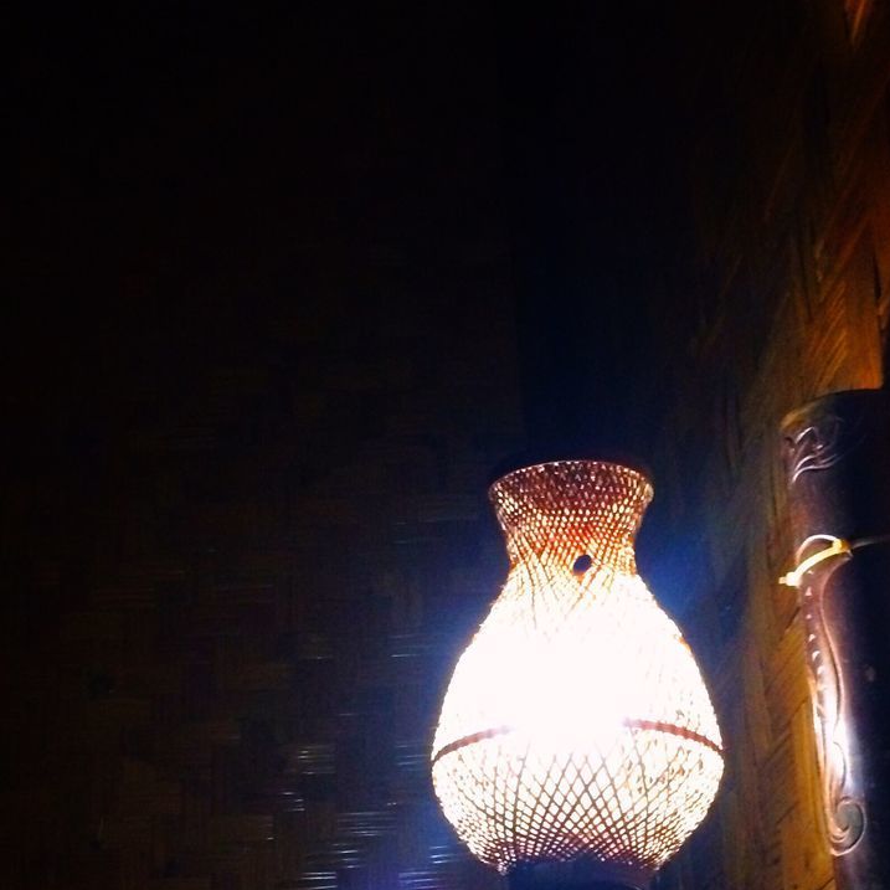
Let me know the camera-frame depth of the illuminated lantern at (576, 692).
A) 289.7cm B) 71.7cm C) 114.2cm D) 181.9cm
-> C) 114.2cm
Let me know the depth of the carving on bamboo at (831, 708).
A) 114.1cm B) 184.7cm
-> A) 114.1cm
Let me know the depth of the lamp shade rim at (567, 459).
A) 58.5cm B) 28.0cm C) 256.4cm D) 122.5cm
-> D) 122.5cm
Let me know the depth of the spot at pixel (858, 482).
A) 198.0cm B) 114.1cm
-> B) 114.1cm
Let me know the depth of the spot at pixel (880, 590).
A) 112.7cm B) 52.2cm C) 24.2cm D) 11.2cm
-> A) 112.7cm
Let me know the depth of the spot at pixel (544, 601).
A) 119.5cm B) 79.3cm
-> A) 119.5cm
